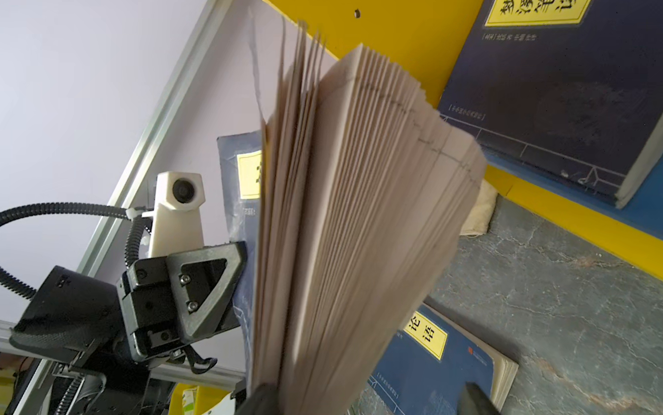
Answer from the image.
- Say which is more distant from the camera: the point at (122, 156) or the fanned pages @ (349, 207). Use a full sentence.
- Of the point at (122, 156) and the fanned pages @ (349, 207), the one sitting further away is the point at (122, 156).
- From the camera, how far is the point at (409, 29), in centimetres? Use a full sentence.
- The distance between the lens and the point at (409, 29) is 29.3 centimetres.
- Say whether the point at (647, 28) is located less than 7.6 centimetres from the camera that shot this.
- no
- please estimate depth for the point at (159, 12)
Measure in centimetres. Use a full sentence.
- From the viewpoint of this photo, the point at (159, 12) is 54.4 centimetres away.
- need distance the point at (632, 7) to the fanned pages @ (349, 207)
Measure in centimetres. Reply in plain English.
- Straight-line distance, the point at (632, 7) to the fanned pages @ (349, 207): 20.6 centimetres.
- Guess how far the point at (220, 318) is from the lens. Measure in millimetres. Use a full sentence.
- The point at (220, 318) has a depth from the camera of 269 millimetres.
